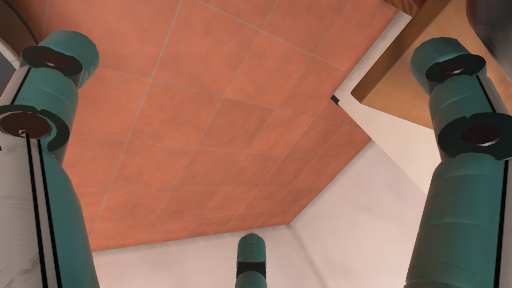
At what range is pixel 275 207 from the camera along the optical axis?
217.8cm

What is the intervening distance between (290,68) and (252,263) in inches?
43.85

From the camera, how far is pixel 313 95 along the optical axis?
1.392 m

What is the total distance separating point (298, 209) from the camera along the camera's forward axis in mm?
2420

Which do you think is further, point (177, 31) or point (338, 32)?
point (338, 32)

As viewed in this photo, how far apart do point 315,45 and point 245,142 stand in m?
0.572

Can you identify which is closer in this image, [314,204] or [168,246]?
[168,246]

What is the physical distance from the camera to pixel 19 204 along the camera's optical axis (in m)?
0.054

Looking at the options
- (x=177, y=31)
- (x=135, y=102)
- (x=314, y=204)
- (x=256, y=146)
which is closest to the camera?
(x=177, y=31)

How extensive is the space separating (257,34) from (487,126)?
1.019 meters

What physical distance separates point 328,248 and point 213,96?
5.599 feet

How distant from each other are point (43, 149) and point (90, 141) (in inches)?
43.89

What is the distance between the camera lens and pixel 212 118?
120.9 centimetres

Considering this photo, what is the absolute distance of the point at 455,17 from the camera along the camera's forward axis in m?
0.165

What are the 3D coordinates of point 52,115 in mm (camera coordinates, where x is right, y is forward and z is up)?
(-55, 74, 8)

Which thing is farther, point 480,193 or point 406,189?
point 406,189

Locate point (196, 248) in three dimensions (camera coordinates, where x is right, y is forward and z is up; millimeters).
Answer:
(-406, 1893, -713)

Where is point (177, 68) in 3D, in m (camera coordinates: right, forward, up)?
(-0.274, 0.967, 0.263)

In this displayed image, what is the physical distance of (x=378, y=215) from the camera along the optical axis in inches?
77.35

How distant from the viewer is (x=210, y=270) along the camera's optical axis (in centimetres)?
182.7

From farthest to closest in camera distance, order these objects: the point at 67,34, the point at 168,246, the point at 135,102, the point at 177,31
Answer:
the point at 168,246
the point at 135,102
the point at 177,31
the point at 67,34

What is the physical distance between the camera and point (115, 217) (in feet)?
4.627

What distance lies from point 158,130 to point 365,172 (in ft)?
5.106
